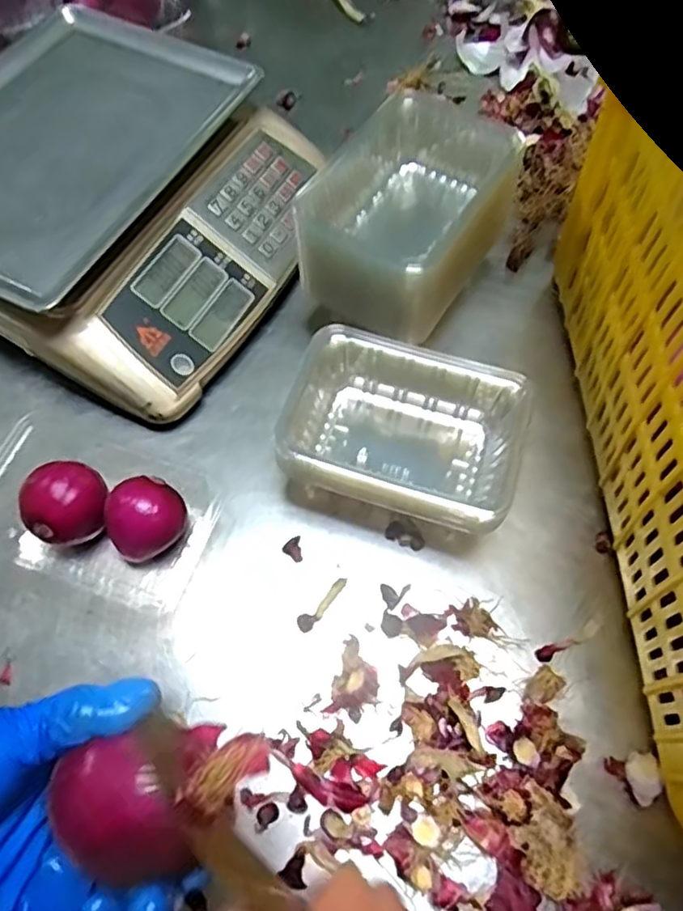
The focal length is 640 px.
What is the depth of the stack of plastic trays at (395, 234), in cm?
60.0
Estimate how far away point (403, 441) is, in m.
0.480
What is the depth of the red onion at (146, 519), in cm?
49.9
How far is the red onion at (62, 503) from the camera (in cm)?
50.2
